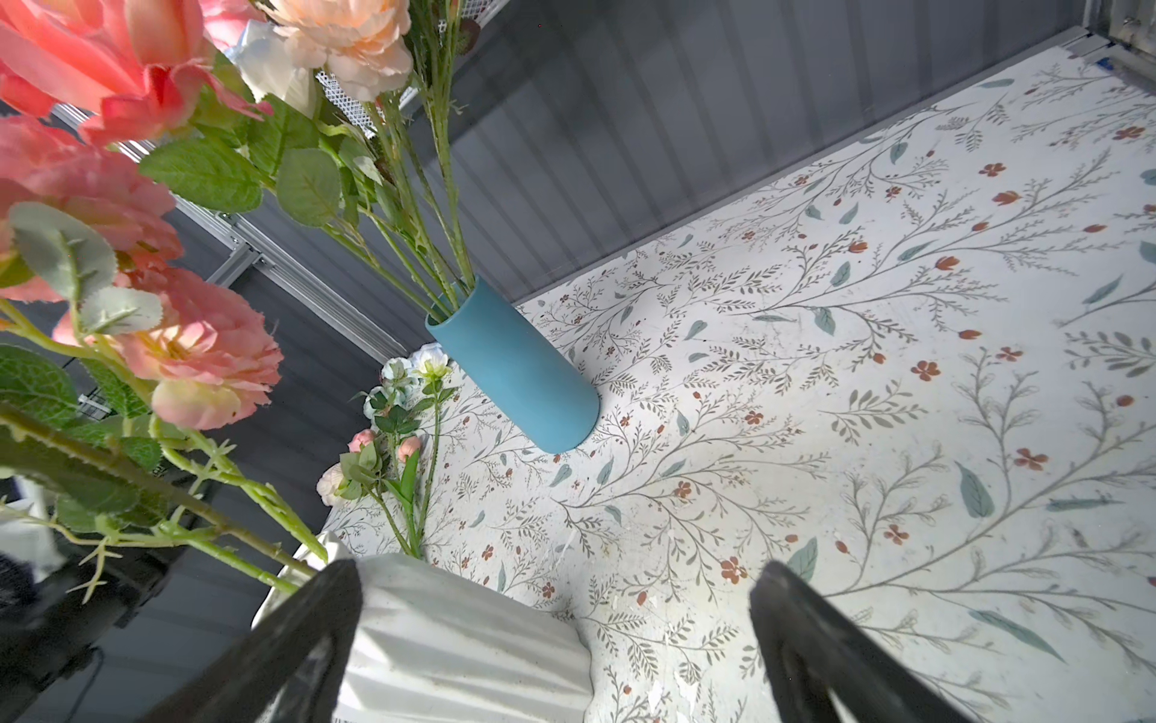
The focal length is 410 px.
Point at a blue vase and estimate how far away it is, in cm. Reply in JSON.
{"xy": [503, 352], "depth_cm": 40.0}
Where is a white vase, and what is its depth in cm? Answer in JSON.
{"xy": [455, 654], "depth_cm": 24.2}
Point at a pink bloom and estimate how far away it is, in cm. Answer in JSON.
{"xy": [211, 352], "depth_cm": 16.7}
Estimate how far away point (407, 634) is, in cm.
22.4
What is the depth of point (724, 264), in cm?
51.3
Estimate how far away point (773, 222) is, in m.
0.50
